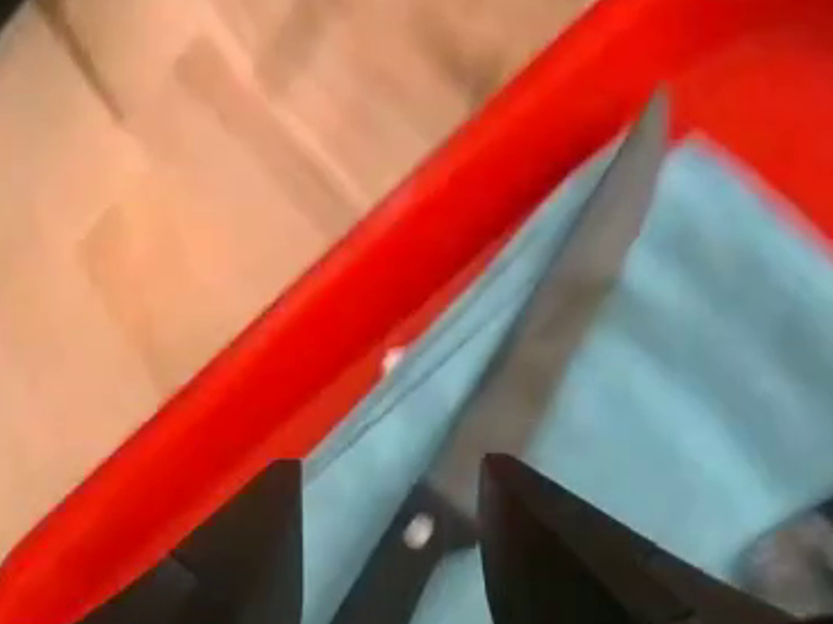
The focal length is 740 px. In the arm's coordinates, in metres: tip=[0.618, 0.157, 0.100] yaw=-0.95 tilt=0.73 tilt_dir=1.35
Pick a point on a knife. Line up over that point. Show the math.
Knife: pixel (431, 527)
Where the gripper would land: (539, 487)
Gap right in the picture: about -0.026 m
Gap up in the picture: about -0.011 m
Picture right, in the arm's axes = (cos(yaw), sin(yaw)) = (cos(-0.95), sin(-0.95)) = (0.582, -0.813)
Picture up, in the arm's axes = (-sin(yaw), cos(yaw)) = (0.813, 0.582)
Move = gap right * picture right + gap up * picture up = -0.026 * (0.582, -0.813) + (-0.011) * (0.813, 0.582) = (-0.024, 0.015) m
Target = tip + move = (0.618, 0.157) + (-0.024, 0.015) = (0.594, 0.172) m
Length of the move = sqrt((-0.024)^2 + 0.015^2) = 0.028 m
Already lined up (within 0.02 m)? 0.028 >= 0.02, so no
